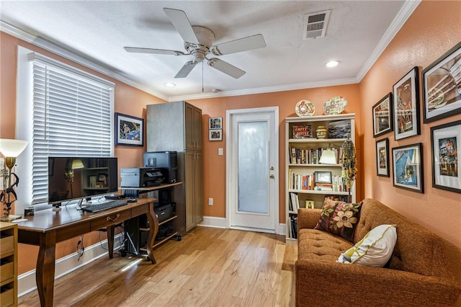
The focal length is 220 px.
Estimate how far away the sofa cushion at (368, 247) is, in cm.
137.4
